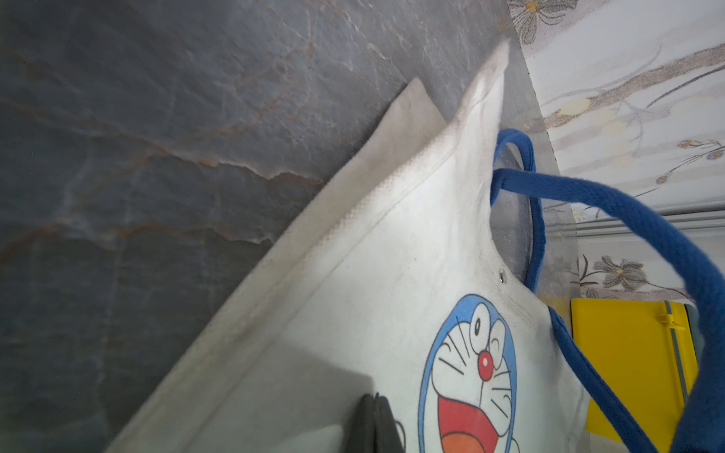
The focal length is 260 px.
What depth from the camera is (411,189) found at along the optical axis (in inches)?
4.26

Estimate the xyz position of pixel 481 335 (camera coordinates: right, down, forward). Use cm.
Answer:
(7.1, 6.1, 15.1)

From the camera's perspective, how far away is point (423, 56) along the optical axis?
0.150 meters

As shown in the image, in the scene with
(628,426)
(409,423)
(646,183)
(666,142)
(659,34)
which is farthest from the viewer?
(646,183)

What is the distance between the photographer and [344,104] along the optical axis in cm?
10.4

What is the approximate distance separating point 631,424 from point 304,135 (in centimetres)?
26.3

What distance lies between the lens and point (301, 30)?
9.2 centimetres

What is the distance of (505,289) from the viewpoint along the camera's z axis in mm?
184

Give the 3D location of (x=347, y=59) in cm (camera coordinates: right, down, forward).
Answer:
(-0.6, -6.6, 10.6)

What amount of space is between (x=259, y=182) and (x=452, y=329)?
112mm

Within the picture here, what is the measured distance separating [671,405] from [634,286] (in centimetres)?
32.6

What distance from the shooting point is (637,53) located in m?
0.362

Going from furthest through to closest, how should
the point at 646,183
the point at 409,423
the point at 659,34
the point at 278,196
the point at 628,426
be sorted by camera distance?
the point at 646,183
the point at 659,34
the point at 628,426
the point at 409,423
the point at 278,196

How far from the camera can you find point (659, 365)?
1.172 feet

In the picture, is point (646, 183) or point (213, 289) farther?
point (646, 183)

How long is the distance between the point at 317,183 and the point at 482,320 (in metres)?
0.129

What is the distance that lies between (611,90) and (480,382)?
52.6 cm

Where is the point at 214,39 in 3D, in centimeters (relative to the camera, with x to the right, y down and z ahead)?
(-4.1, -4.9, 7.2)

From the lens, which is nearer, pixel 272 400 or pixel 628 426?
pixel 272 400

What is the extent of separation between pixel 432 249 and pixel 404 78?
0.086m

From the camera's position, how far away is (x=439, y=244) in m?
0.124

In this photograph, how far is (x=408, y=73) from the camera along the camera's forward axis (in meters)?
0.138
